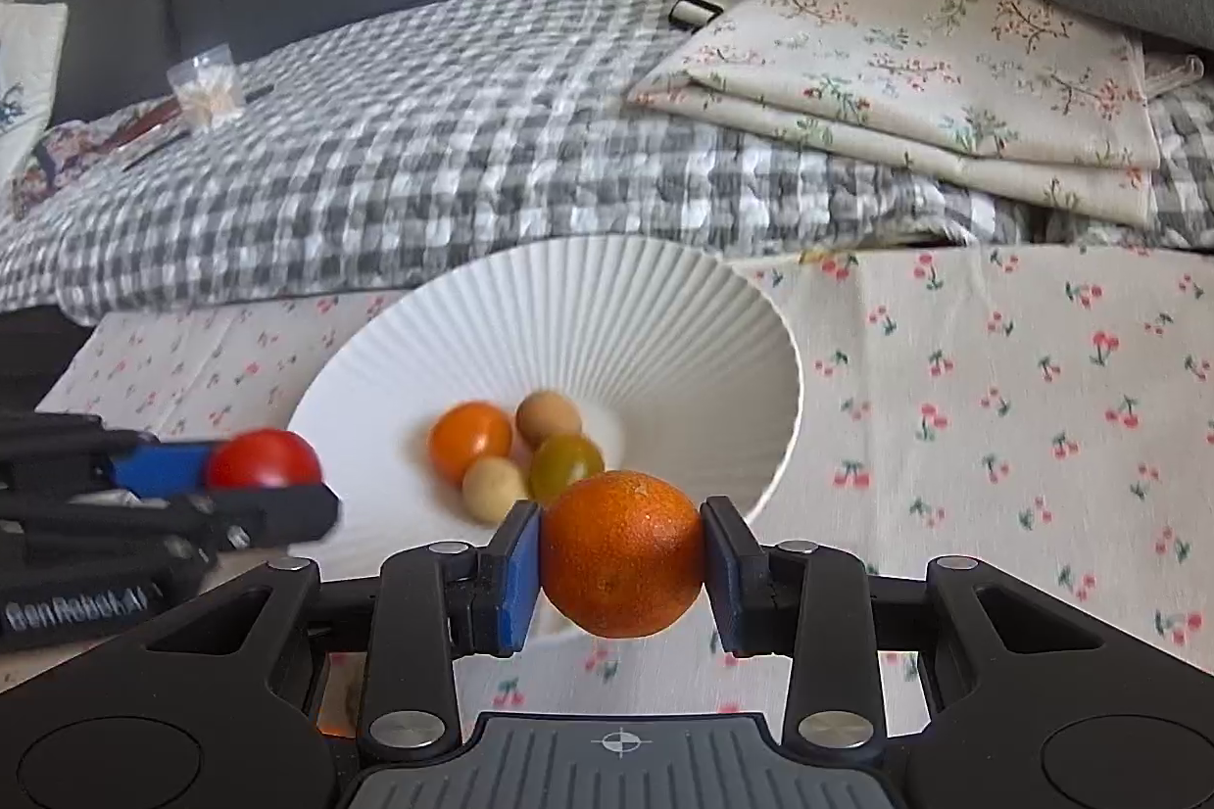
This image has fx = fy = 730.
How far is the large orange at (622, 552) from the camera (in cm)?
13.6
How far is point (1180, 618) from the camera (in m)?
0.178
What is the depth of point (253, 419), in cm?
37.5
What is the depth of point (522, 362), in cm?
34.0
